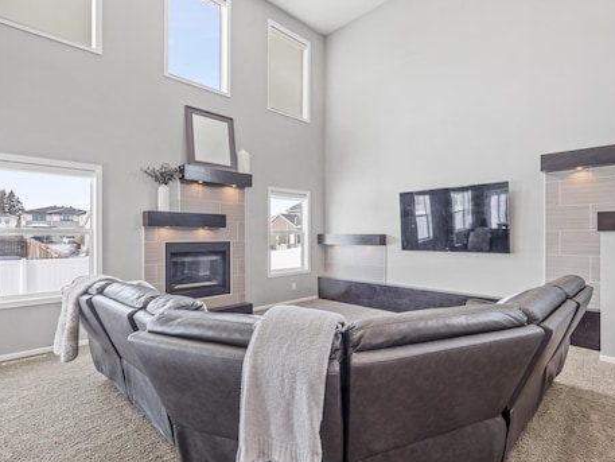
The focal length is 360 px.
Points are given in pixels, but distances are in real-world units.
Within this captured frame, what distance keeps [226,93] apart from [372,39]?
265 cm

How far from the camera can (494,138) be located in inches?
174

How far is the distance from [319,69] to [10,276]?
558cm

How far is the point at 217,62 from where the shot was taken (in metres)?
5.54

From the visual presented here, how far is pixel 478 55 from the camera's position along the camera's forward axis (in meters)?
4.59

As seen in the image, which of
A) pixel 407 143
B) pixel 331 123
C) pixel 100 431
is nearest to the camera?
pixel 100 431

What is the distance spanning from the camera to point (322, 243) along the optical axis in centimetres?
664

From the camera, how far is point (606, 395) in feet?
8.21

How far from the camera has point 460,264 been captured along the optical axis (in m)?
4.80

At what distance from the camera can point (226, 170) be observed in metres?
5.31

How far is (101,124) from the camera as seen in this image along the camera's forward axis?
4375 mm

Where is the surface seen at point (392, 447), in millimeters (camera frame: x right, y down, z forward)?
(337, 841, 1408)

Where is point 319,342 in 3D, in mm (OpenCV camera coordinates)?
(50, 394, 1297)

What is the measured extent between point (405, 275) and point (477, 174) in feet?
5.99

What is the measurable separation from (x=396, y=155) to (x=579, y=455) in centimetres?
449

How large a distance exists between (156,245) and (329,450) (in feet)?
13.2

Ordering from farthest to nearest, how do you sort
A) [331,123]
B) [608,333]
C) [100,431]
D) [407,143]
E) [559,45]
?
1. [331,123]
2. [407,143]
3. [559,45]
4. [608,333]
5. [100,431]

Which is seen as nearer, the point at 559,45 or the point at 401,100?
the point at 559,45

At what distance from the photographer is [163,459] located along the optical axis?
2063 mm

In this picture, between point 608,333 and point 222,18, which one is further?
point 222,18

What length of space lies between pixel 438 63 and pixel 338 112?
6.73 ft

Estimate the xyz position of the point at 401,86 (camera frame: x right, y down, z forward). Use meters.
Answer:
(1.51, -2.29, 5.55)

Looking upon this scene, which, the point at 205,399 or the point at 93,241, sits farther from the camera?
the point at 93,241
